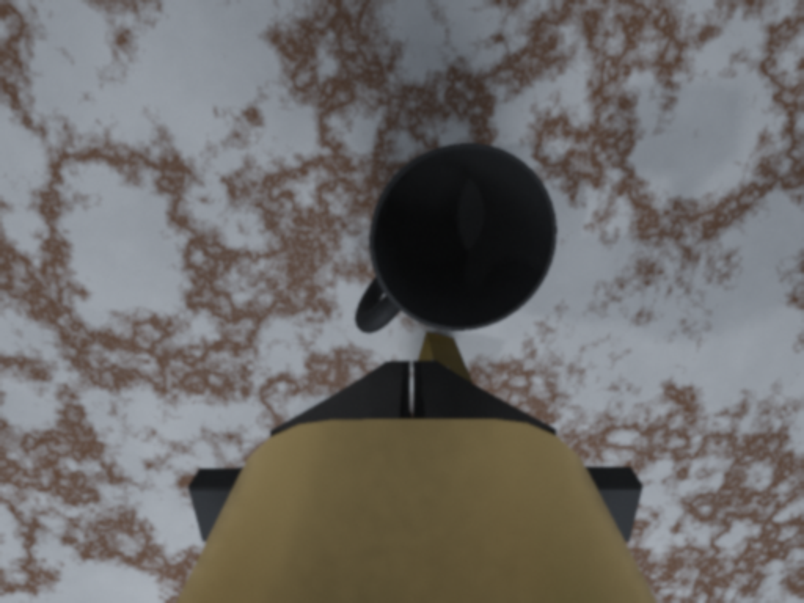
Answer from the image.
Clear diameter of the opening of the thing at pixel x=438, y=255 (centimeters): 7.0
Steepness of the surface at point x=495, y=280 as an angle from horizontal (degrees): 87
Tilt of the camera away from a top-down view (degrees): 19
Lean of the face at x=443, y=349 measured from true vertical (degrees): 0
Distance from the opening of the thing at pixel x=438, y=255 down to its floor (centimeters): 8.7
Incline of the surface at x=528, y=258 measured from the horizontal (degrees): 88
